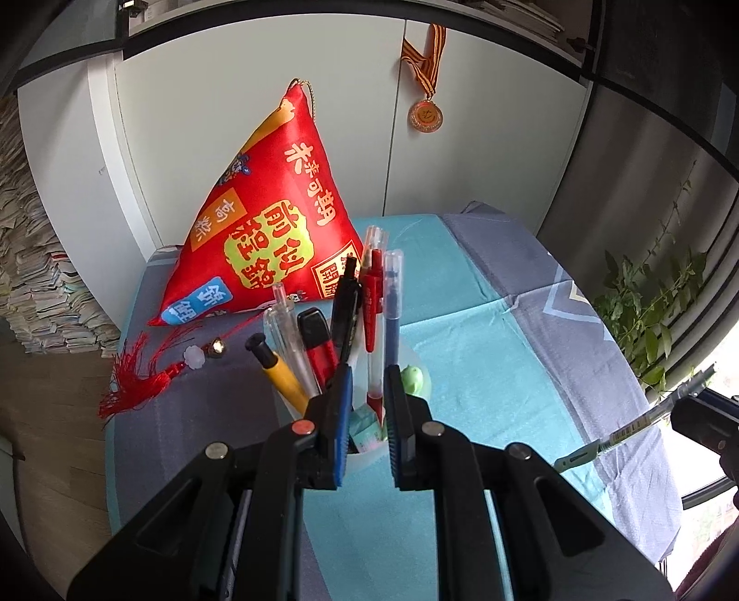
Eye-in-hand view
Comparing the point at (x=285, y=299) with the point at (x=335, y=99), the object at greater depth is the point at (x=335, y=99).
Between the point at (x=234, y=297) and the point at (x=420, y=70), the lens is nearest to the point at (x=234, y=297).
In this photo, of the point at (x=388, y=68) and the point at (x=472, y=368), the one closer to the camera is the point at (x=472, y=368).
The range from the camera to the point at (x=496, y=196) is 655 mm.
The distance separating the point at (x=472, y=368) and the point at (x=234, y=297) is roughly 210 mm.
